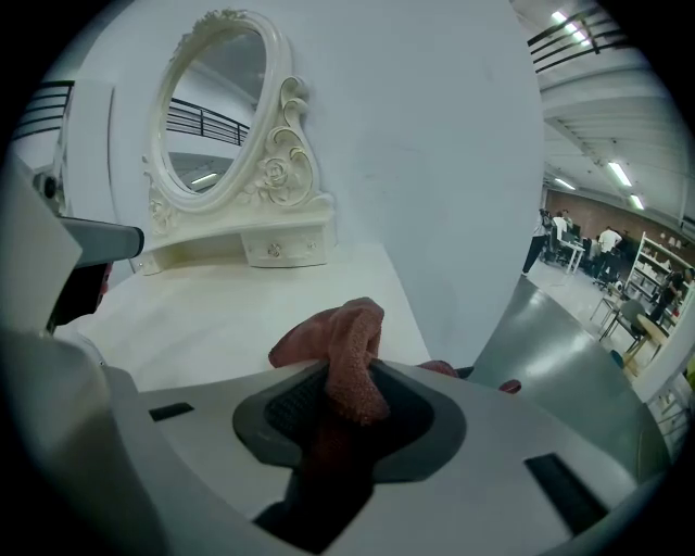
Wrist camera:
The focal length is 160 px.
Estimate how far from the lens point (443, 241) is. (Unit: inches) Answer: 16.2 in
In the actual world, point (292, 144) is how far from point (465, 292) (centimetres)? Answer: 63.6 cm
